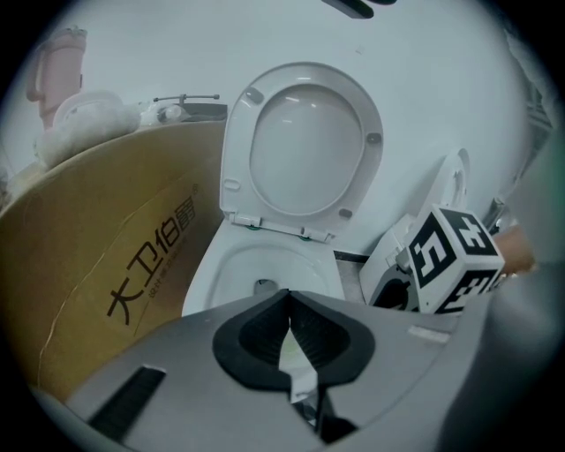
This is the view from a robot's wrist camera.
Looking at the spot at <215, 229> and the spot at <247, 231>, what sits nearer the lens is the spot at <247, 231>.
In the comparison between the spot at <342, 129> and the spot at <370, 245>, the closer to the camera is the spot at <342, 129>.
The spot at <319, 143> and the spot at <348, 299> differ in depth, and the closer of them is the spot at <319, 143>.
